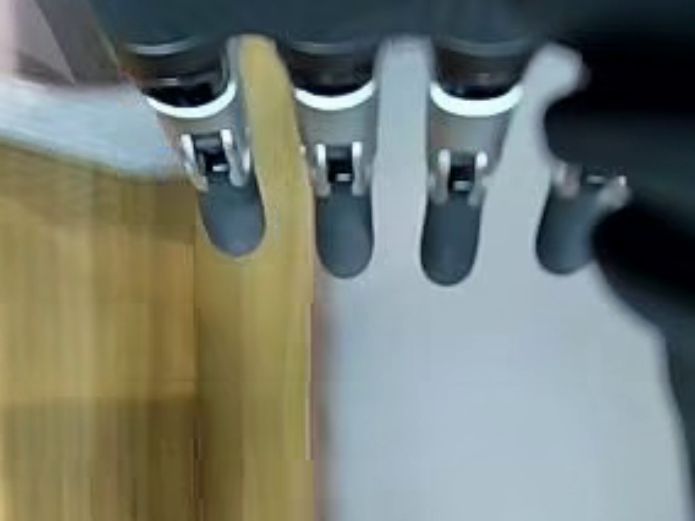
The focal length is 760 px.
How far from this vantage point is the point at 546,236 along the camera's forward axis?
160 mm

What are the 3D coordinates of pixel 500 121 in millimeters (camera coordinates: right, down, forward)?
(27, -24, 139)

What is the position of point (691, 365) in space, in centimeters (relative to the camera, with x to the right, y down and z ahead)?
(2.9, 0.9, 6.1)

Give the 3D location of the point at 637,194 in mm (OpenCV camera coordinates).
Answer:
(25, -6, 64)

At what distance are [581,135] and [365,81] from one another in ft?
0.232

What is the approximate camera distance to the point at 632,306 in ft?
0.217

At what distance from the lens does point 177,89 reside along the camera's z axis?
12.4 cm

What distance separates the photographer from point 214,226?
0.169 m

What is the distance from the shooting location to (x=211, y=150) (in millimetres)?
148

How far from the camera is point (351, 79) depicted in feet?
0.433

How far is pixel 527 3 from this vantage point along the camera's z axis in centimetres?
6.7

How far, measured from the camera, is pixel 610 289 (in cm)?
6.9

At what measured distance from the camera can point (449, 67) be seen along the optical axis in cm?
12.0
